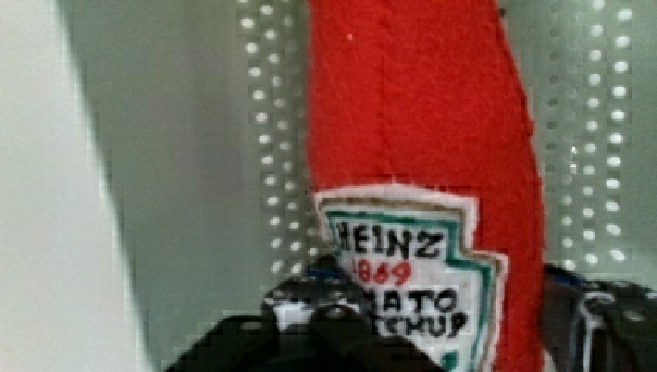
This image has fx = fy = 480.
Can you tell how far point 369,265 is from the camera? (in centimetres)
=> Roughly 12.8 centimetres from the viewpoint.
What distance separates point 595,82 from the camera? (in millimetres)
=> 185 millimetres or so.
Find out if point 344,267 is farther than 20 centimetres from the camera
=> No.
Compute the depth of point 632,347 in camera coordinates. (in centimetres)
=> Roughly 9.1 centimetres from the viewpoint.
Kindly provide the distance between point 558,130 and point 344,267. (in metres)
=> 0.110 metres or so.
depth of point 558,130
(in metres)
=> Around 0.188 metres.
